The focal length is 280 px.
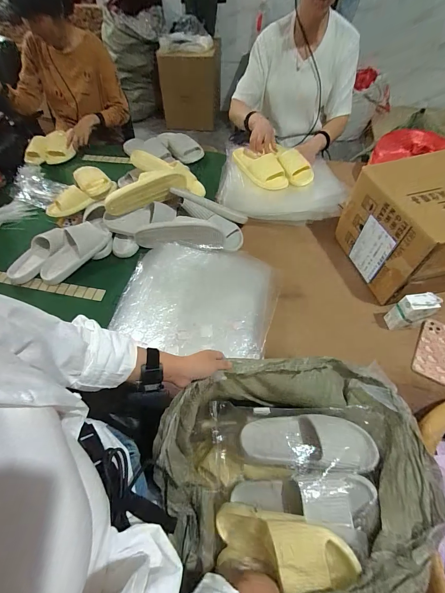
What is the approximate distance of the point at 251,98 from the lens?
47.77 inches

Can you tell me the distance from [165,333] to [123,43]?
2146mm

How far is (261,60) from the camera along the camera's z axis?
1116 mm

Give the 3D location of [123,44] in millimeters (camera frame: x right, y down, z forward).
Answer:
(-658, -1642, 1857)

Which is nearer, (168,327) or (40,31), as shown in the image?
(168,327)

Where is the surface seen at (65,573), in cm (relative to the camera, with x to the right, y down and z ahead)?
(-11.5, 20.4, 19.3)

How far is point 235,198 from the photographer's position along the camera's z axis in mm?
984

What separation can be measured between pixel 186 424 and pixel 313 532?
0.889 ft

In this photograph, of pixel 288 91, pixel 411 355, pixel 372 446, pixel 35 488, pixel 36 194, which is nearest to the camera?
pixel 35 488

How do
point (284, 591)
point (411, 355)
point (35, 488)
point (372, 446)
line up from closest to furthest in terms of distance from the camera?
point (35, 488)
point (284, 591)
point (372, 446)
point (411, 355)

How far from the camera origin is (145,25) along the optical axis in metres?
1.798

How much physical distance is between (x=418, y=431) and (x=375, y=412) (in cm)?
8.0

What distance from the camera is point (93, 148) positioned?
44.85 inches

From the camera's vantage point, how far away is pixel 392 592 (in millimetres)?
410

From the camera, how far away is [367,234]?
2.514 feet

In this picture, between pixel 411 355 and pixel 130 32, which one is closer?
pixel 411 355

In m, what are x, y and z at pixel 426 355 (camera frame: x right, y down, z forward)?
(0.476, 0.142, 0.713)

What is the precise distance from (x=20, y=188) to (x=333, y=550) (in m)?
1.302

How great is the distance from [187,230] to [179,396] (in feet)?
1.577

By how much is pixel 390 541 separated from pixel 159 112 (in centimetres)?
256.9

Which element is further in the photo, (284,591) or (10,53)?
(10,53)

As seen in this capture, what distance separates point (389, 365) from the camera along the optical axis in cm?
70.5

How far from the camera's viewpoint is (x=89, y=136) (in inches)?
47.54
